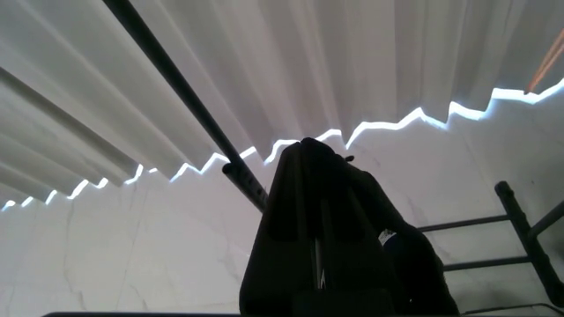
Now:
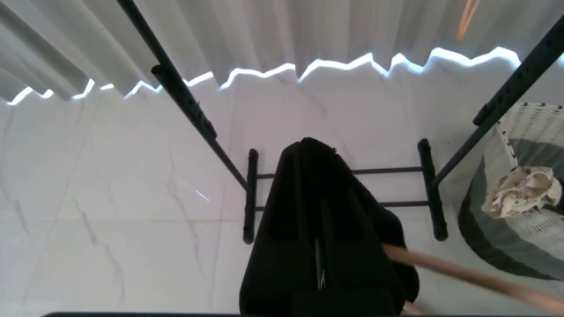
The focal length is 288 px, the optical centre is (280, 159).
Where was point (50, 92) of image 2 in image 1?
[105, 181]
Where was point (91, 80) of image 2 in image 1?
[140, 165]
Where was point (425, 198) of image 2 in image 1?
[523, 253]
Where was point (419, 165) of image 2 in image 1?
[503, 213]
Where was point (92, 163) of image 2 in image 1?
[147, 248]
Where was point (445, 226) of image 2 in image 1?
[562, 288]
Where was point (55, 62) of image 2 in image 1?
[110, 154]
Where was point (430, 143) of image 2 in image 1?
[511, 185]
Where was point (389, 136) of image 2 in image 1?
[457, 183]
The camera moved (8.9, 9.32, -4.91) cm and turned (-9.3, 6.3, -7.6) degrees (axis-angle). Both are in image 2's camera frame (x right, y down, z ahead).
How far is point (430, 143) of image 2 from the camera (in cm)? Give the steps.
In image 1: (511, 185)
Lens distortion: small
With the camera's turn undone = (511, 185) rotated by (9.3, -6.3, 7.6) degrees = (459, 164)
Disparity in x = 459 - 430 = 29 px
Pixels from centre = 459 - 280 = 179 px
Depth = (focal length · move right - pixels from centre · move ahead) / disparity = (288 · 8.9 - 179 · (-4.91)) / 29 = (2563.2 - (-878.89)) / 29 = 3442.09 / 29 = 118.7 cm
